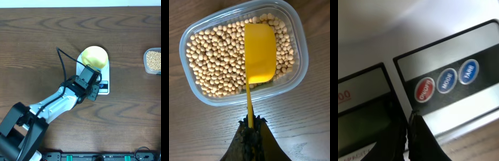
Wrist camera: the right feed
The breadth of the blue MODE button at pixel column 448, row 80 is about 0.010m.
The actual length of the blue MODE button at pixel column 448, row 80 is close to 0.016m.
